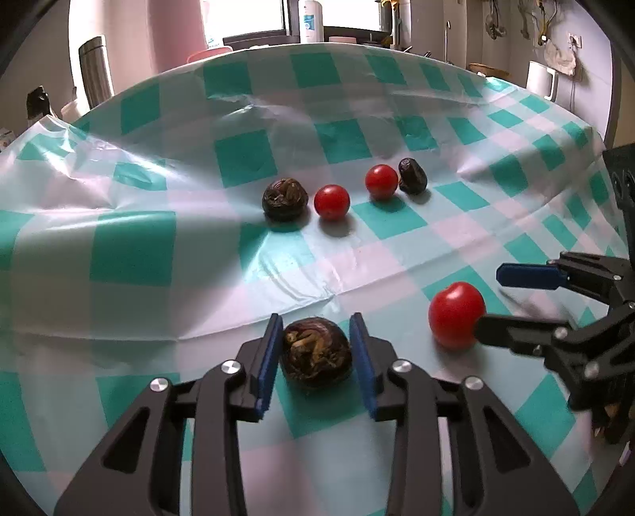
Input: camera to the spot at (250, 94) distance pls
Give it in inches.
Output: 9.0 inches
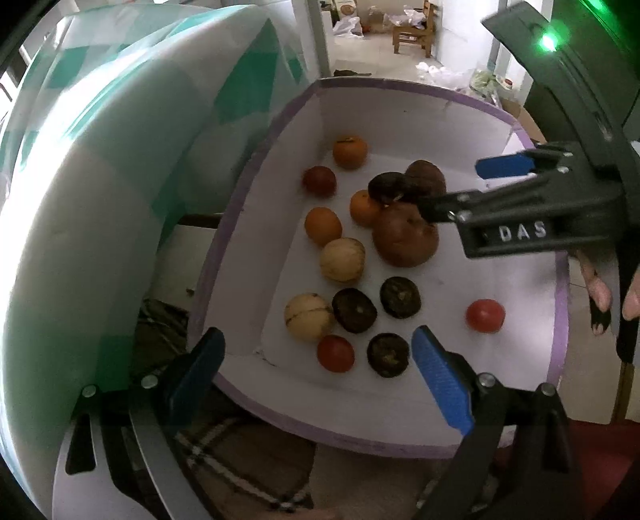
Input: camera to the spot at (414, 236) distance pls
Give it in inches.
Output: 8.0 inches
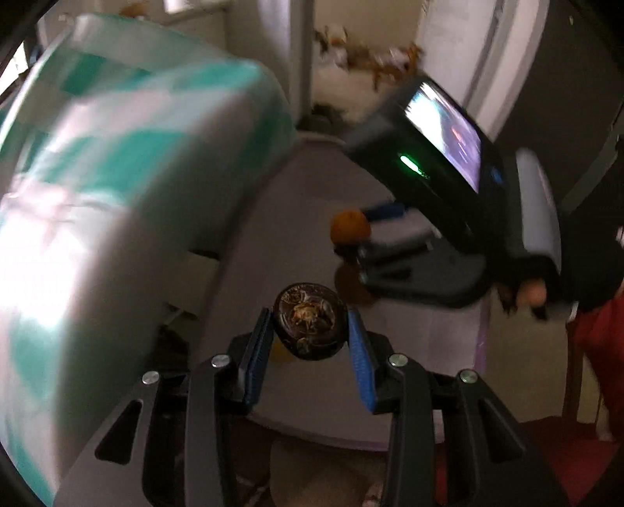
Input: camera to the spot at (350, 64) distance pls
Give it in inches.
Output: 76.3 inches
